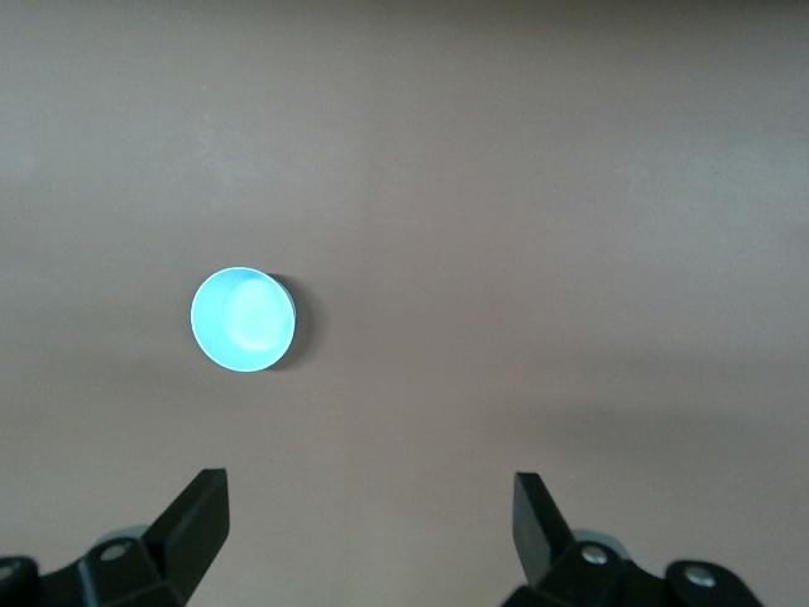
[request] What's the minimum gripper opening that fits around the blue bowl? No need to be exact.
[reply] 115 millimeters.
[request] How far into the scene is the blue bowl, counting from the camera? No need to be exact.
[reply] 580 millimeters.
